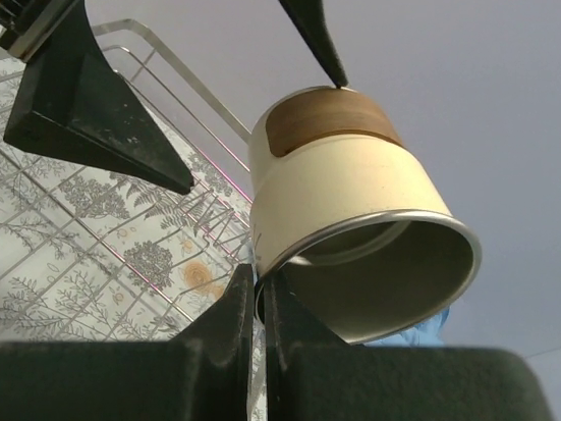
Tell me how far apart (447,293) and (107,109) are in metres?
0.158

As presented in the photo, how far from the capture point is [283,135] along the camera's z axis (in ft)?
0.483

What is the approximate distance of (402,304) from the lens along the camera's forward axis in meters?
0.161

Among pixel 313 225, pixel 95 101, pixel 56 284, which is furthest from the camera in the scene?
pixel 56 284

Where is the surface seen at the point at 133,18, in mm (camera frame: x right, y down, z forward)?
(-188, -246, 509)

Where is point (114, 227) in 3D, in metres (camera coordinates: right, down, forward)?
(-0.172, 0.018, 0.407)

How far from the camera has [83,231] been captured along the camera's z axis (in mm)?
381

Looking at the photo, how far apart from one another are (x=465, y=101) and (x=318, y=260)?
40.0cm

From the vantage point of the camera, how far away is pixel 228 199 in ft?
1.851

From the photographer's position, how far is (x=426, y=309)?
15.5cm

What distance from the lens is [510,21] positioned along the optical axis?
0.431 m

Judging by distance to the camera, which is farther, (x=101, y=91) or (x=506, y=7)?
(x=506, y=7)

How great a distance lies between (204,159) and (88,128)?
423 mm

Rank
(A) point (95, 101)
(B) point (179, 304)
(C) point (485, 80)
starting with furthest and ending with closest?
(C) point (485, 80)
(B) point (179, 304)
(A) point (95, 101)

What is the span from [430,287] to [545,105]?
427mm

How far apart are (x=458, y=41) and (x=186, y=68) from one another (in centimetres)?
33.1

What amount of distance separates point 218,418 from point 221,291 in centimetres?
42.8

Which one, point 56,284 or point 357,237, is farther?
point 56,284

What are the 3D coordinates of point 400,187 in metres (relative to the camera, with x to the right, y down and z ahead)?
(0.036, -0.007, 0.121)

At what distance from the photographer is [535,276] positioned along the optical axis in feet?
2.003

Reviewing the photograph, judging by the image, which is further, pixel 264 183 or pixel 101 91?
pixel 101 91

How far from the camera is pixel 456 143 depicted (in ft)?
1.700

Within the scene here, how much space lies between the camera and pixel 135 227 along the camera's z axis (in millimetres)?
427
